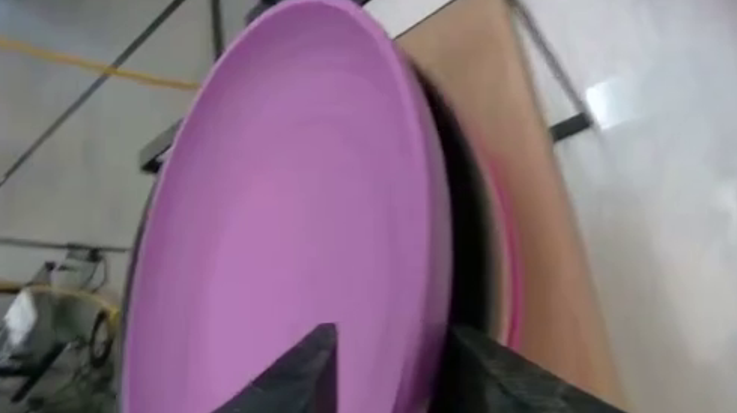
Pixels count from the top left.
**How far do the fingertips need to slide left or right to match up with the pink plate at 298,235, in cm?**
left: 3.1 cm

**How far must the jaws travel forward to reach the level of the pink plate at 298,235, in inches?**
2.8 in

